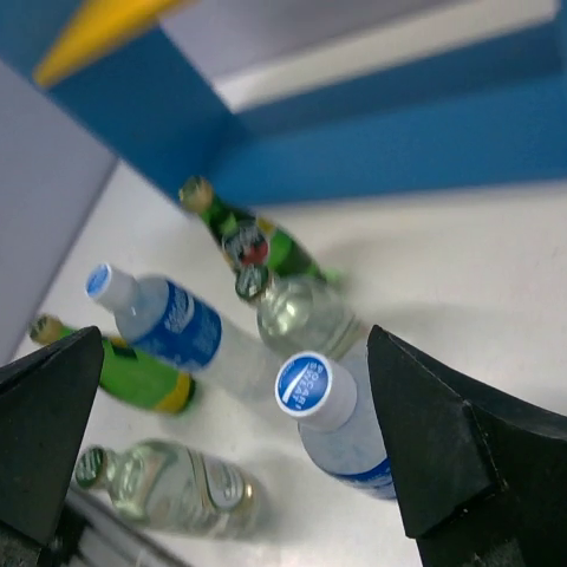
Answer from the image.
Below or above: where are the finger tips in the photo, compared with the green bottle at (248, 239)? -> below
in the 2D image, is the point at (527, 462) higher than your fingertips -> no
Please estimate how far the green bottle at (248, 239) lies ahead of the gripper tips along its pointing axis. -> 202 mm
